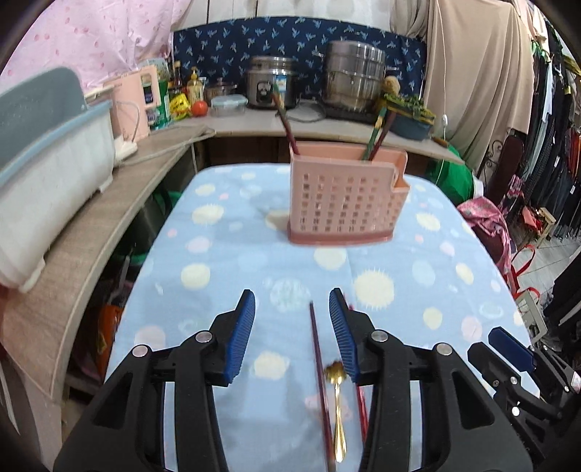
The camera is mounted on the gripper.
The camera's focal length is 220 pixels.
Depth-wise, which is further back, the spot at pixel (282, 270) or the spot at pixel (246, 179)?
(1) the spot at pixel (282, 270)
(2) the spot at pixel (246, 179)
2
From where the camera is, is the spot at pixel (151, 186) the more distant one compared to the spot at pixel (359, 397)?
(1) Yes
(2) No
1
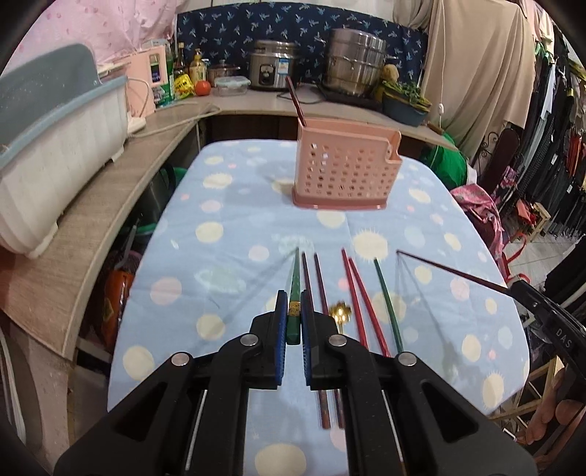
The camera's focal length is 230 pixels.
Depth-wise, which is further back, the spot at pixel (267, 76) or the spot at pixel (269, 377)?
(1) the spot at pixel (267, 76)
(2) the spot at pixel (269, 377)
1
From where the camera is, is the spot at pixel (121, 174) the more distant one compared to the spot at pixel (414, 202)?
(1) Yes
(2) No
2
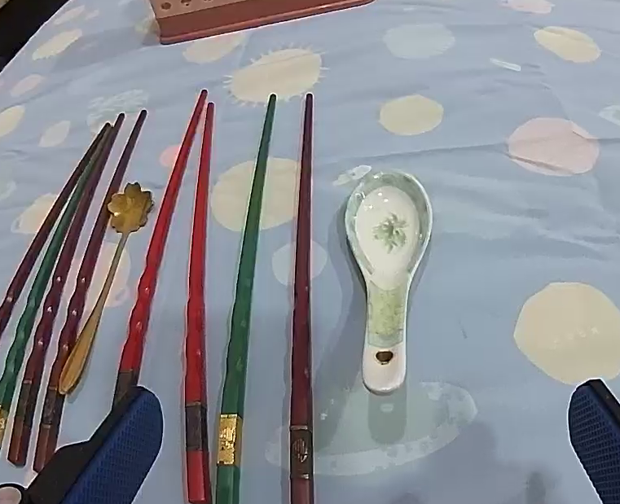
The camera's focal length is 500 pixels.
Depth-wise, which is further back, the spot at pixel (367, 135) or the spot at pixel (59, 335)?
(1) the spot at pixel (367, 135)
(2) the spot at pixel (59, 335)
1
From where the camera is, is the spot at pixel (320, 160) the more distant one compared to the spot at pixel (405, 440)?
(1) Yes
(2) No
1
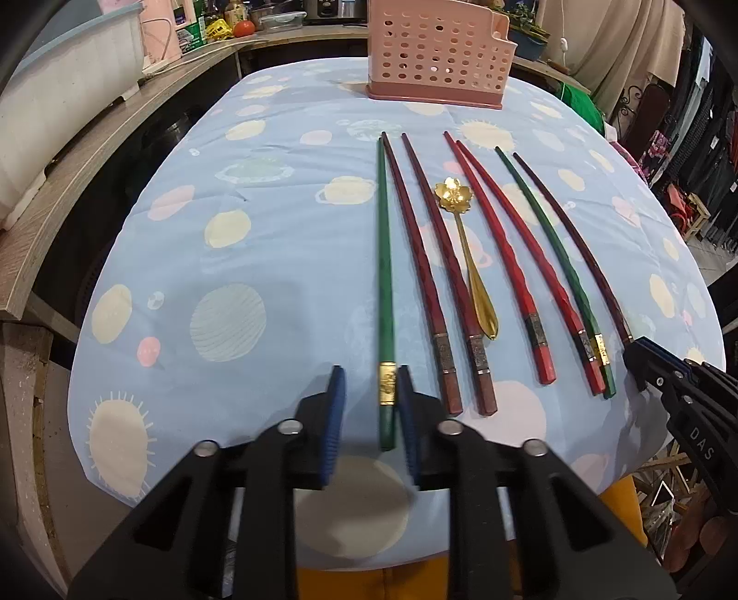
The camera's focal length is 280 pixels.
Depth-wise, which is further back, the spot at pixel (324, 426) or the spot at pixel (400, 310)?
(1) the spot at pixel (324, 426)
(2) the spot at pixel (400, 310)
2
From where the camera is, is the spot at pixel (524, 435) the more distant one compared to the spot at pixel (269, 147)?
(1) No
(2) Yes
1
